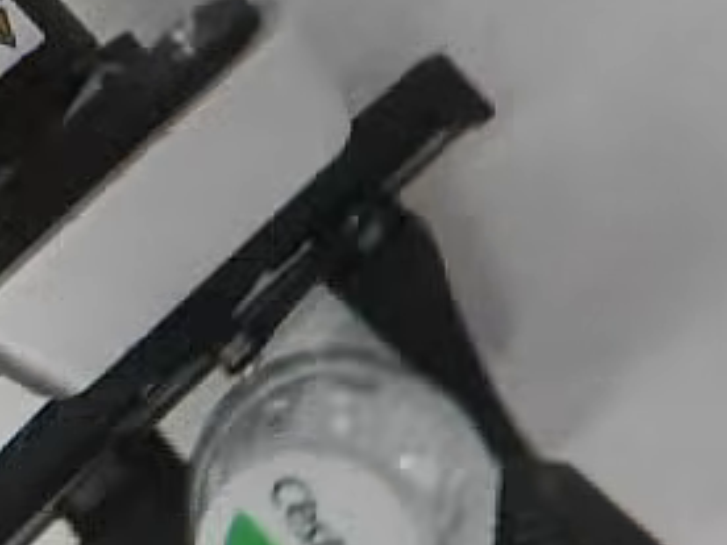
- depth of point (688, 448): 0.335 metres
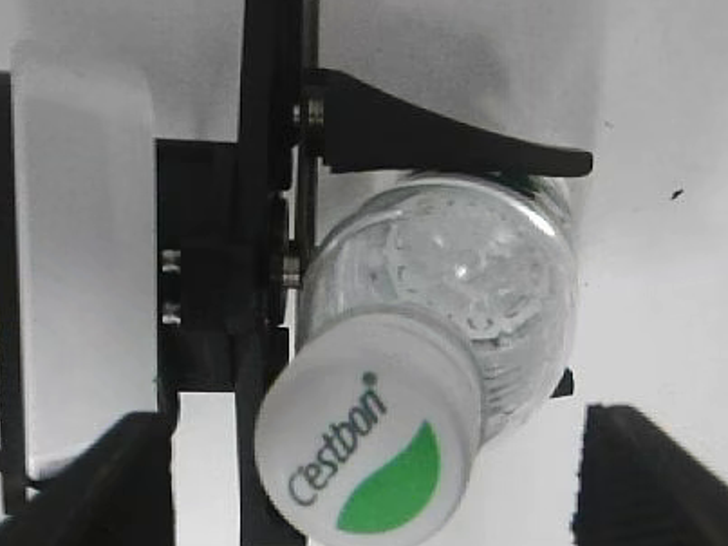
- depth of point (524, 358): 0.177 metres
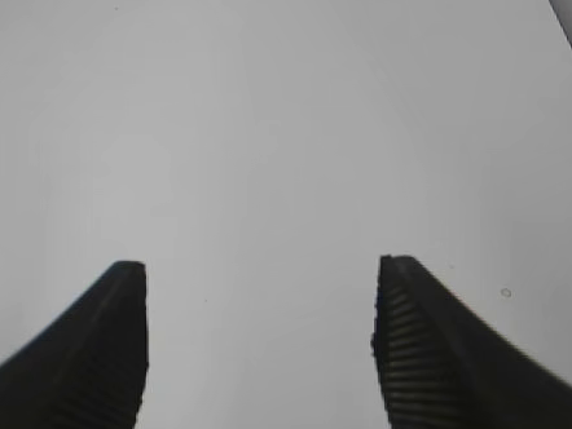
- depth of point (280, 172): 0.418 metres
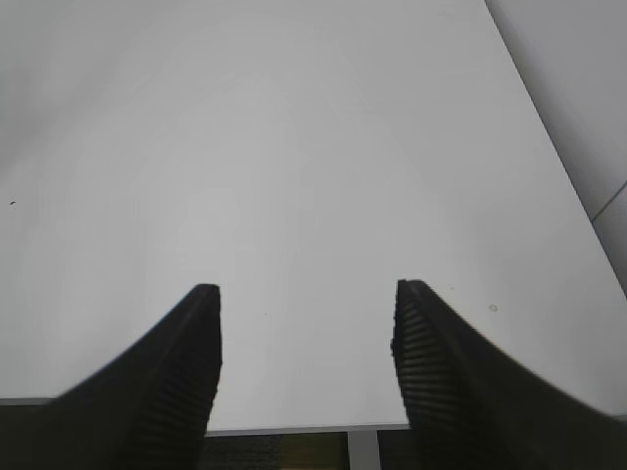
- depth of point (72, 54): 0.516 metres
